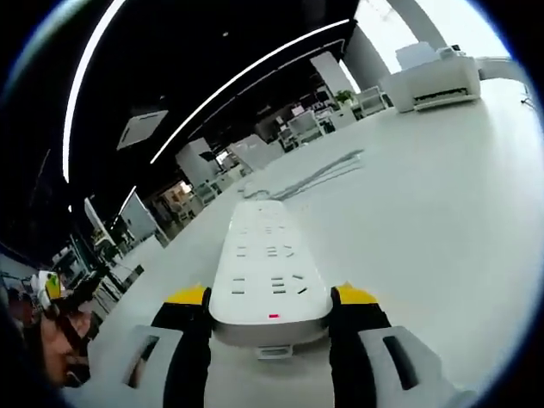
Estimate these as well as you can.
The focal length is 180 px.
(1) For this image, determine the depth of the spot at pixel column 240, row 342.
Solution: 0.08 m.
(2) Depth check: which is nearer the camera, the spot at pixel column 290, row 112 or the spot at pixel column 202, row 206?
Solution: The spot at pixel column 202, row 206.
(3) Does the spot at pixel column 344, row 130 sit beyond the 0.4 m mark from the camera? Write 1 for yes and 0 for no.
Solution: 1
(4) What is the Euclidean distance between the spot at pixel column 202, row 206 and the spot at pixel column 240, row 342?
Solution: 4.27 m.
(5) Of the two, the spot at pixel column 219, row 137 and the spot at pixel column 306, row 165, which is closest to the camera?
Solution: The spot at pixel column 306, row 165.
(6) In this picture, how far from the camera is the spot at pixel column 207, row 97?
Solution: 3.62 m.
